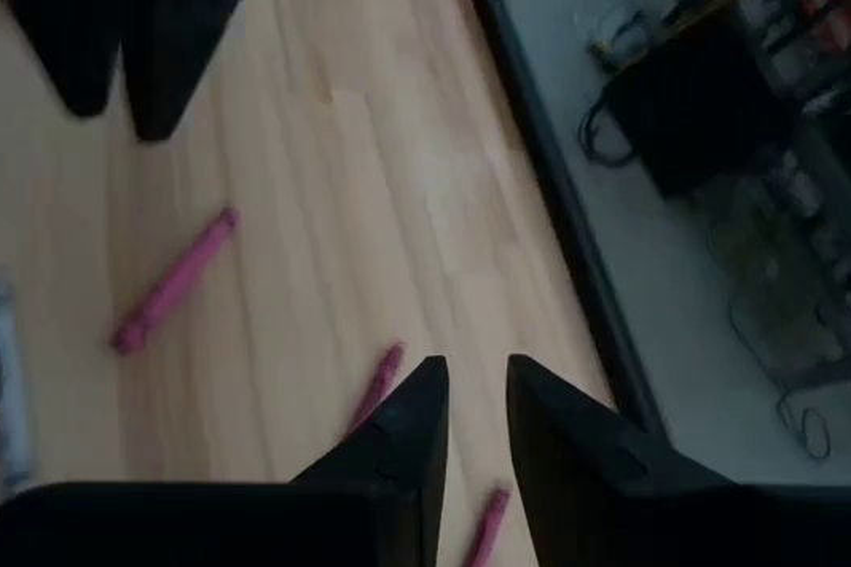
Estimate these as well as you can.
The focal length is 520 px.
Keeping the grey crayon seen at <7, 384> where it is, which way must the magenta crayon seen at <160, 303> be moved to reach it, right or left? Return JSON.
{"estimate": "left"}
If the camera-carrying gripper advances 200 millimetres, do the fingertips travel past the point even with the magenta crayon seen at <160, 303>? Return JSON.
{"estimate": true}
